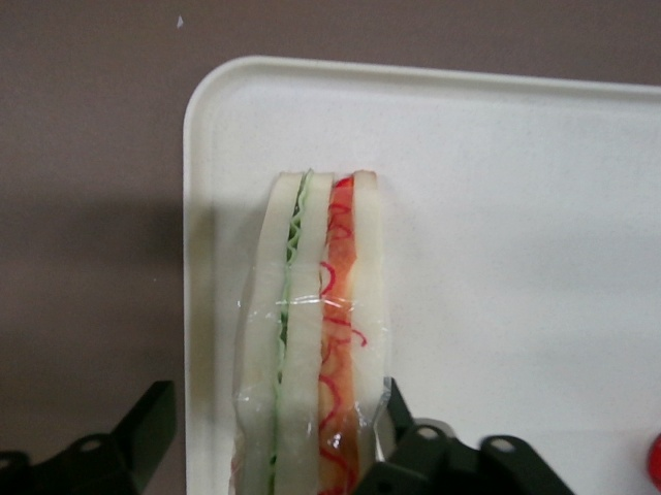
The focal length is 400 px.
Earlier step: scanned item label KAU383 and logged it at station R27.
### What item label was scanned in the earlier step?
KAU383

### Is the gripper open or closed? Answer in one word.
Open

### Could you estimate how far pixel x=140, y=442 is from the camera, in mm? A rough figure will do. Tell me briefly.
Roughly 119 millimetres.

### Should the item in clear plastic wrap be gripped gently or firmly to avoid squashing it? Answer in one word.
Gently

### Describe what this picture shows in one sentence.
A sandwich in clear plastic wrap lies on a white tray on a brown surface, with black gripper fingers at the bottom edge and a bit of a red object at the right.

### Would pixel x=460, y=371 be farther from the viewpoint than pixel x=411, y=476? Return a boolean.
true

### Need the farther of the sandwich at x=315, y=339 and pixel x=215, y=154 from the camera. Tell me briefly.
Pixel x=215, y=154 is the farther one.

